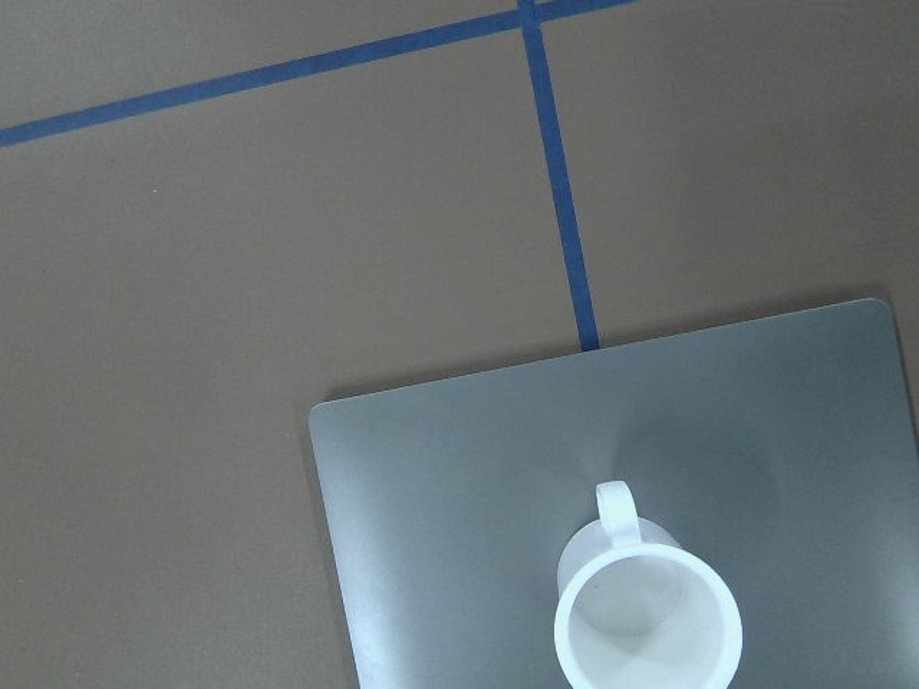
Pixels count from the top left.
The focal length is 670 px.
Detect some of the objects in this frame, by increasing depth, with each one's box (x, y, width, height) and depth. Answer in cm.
white mug: [554, 481, 188, 208]; 32.7 cm
gray rectangular placemat: [310, 300, 609, 389]; 33.6 cm

